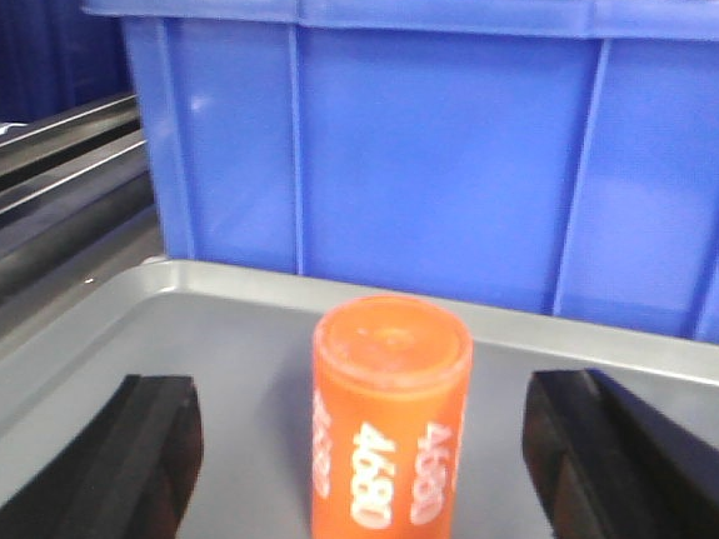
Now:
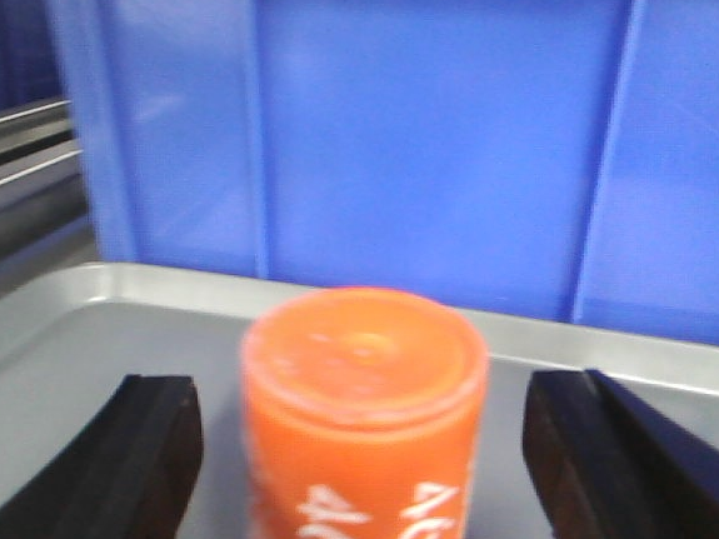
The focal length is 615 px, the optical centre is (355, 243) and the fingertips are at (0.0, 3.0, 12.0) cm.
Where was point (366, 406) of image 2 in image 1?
[394, 376]
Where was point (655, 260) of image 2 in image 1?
[621, 262]
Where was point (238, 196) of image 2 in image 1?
[281, 207]
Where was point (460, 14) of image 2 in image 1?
[460, 70]
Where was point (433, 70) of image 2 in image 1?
[439, 112]
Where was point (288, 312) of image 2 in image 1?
[340, 313]
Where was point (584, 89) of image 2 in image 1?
[560, 124]
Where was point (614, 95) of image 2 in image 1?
[584, 130]
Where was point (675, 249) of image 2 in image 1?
[637, 253]
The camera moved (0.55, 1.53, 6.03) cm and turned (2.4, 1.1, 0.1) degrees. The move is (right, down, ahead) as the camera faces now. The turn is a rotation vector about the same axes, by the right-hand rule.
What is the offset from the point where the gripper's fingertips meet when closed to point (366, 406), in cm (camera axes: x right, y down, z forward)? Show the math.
Match in image 1: (394, 376)
Lens distortion: small
Corrected for the turn = (394, 376) rotated by (-2.4, -1.1, -0.1) degrees = (383, 403)
Shift in x = 383 - 366 = 17 px
Pixels from centre = 383 - 355 = 28 px
Depth = (focal length × move right - pixels from centre × move ahead) / shift = (615 × 0.55 - 28 × 6.03) / 17 = (338.25 - 168.84) / 17 = 169.41 / 17 = 10.0 cm
Right of the camera = (x - centre x) × depth / focal length = (366 - 355) × 10.0 / 615 = 0.2 cm
Down from the camera = (y - centre y) × depth / focal length = (406 - 243) × 10.0 / 615 = 2.7 cm
From the fingertips = (right, down, depth) - fingertips = (0.2, 2.7, 10.0) - (0.0, 3.0, 12.0) = (0.2, -0.3, -2.0) cm
Between the fingers? maybe
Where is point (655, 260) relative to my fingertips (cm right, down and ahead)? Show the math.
Match in image 1: (621, 262)
Lens distortion: small
Corrected for the turn = (621, 262) rotated by (-2.4, -1.1, -0.1) degrees = (608, 287)
Shift in x = 608 - 655 = -47 px
Pixels from centre = 608 - 355 = 253 px
Depth = (focal length × move right - pixels from centre × move ahead) / shift = (615 × 0.55 - 253 × 6.03) / (-47) = (338.25 - 1525.59) / (-47) = -1187.34 / (-47) = 25.3 cm
Right of the camera = (x - centre x) × depth / focal length = (655 - 355) × 25.3 / 615 = 12.3 cm
Down from the camera = (y - centre y) × depth / focal length = (260 - 243) × 25.3 / 615 = 0.7 cm
From the fingertips = (right, down, depth) - fingertips = (12.3, 0.7, 25.3) - (0.0, 3.0, 12.0) = (12.3, -2.3, 13.3) cm
Between the fingers? no
